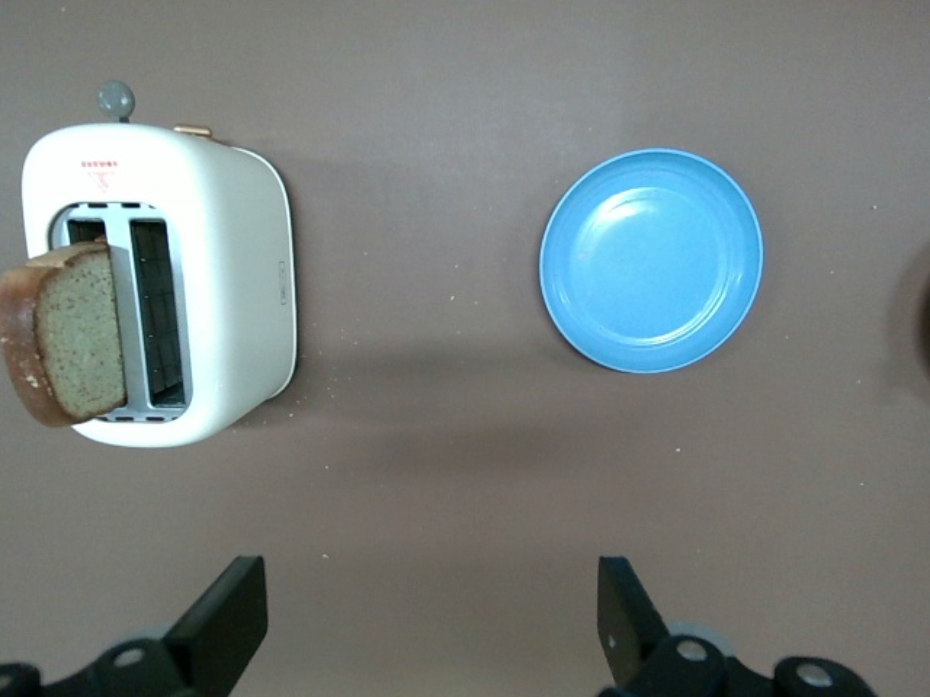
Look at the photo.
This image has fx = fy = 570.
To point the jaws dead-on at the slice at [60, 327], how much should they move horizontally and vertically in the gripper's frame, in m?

The sideways and vertical offset from the gripper's axis to the slice at [60, 327] is 0.230 m left and 0.064 m up.

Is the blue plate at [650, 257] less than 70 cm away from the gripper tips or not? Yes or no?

yes

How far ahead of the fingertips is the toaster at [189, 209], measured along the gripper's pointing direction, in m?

Around 0.215 m forward.

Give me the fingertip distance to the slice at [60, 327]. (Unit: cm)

It measures 29.3 cm.

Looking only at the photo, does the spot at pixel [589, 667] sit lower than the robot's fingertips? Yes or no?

Yes.

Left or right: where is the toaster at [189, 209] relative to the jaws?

My answer: left.

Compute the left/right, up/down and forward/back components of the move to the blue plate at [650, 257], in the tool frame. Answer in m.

Move the gripper 0.176 m right, 0.120 m up and 0.365 m forward.

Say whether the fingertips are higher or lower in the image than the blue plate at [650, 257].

The fingertips are lower in the image.

